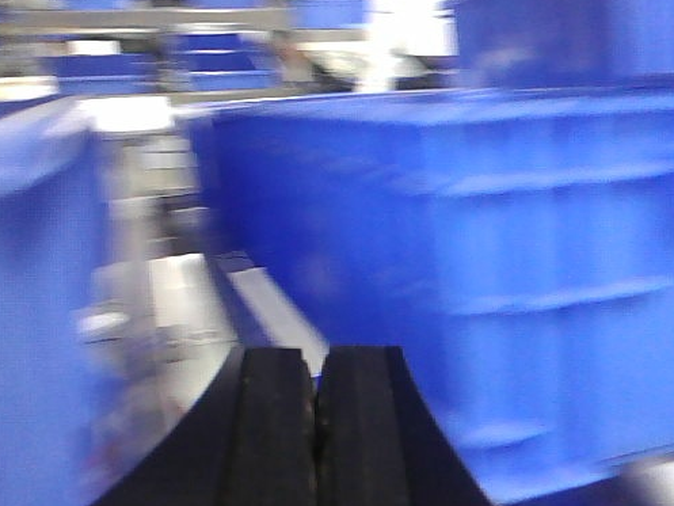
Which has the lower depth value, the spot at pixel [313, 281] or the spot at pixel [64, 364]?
The spot at pixel [64, 364].
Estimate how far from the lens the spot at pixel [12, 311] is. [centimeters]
21.5cm.
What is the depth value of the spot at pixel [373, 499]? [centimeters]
7.8cm.
